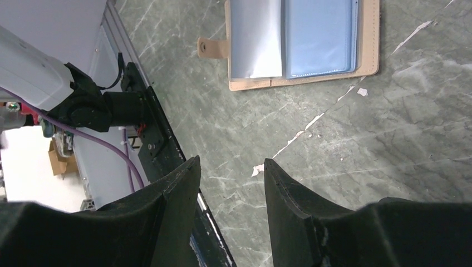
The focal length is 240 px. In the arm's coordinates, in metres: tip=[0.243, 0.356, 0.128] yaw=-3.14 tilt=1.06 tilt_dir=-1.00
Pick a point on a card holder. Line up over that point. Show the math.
Card holder: at (321, 22)
Going straight down, the gripper lands at: (318, 148)
Offset right in the picture ~ 0.009 m
Offset up in the picture ~ 0.111 m
Picture right, in the arm's axes = (cos(yaw), sin(yaw)) = (cos(-3.14), sin(-3.14)) = (-1.000, -0.002)
Picture up, in the arm's axes = (-sin(yaw), cos(yaw)) = (0.002, -1.000)
Move = offset right * picture right + offset up * picture up = 0.009 * (-1.000, -0.002) + 0.111 * (0.002, -1.000) = (-0.009, -0.111) m
Goal = tip + move = (0.243, 0.356) + (-0.009, -0.111) = (0.234, 0.245) m
Length of the move = sqrt((-0.009)**2 + (-0.111)**2) = 0.111 m
Lined up already (within 0.02 m)? 0.111 >= 0.02, so no
